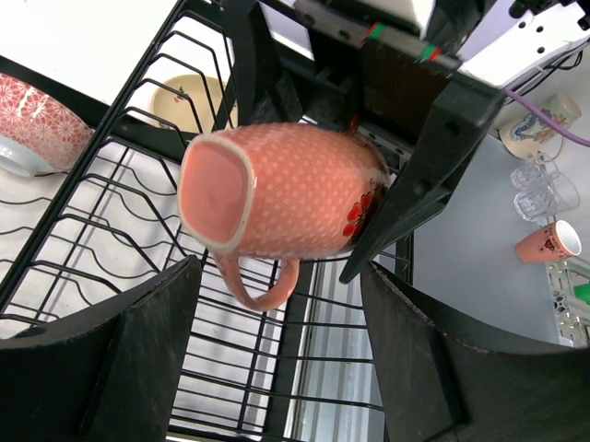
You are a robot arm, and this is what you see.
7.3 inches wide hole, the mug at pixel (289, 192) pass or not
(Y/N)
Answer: Y
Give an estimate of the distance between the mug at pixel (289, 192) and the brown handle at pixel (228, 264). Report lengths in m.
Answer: 0.052 meters
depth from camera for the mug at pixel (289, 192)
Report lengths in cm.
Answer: 15.5 centimeters
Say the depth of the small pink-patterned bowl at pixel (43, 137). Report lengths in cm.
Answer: 31.7 centimeters
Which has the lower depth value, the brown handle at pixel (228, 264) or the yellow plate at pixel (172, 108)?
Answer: The brown handle
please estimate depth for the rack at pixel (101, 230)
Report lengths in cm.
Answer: 38.8 centimeters
